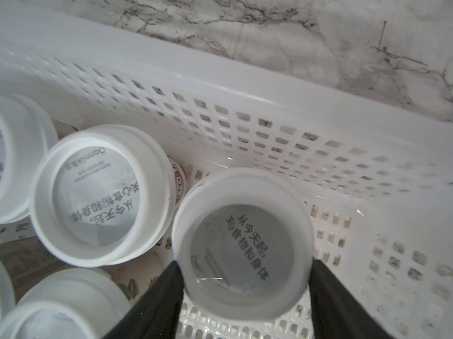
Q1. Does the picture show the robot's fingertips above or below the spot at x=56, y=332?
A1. above

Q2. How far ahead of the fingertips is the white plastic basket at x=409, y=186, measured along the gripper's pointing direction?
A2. 3 cm

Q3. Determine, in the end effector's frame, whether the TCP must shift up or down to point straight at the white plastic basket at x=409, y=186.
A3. up

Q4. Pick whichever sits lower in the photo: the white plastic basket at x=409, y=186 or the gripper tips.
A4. the gripper tips

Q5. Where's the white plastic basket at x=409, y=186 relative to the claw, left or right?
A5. right

